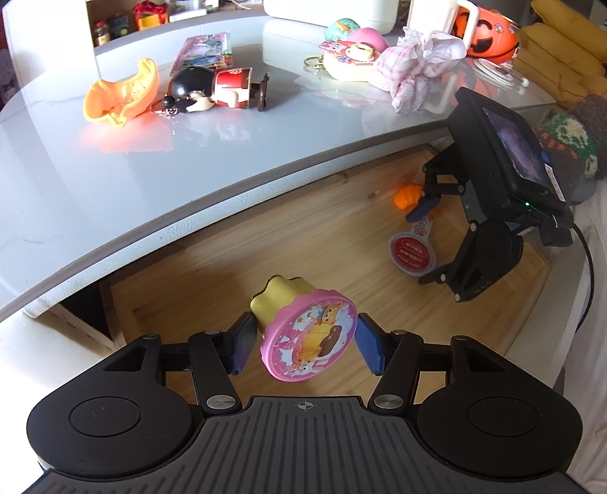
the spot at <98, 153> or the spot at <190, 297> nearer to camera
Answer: the spot at <98, 153>
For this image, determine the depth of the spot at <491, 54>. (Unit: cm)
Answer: 36.9 centimeters
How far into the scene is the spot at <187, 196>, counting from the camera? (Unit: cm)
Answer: 11.6 centimeters
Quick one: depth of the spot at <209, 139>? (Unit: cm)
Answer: 13.9 centimeters
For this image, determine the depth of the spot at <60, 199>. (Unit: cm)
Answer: 11.2 centimeters
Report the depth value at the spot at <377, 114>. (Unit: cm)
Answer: 17.2 centimeters
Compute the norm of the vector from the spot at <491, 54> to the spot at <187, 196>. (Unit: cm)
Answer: 61.8 centimeters
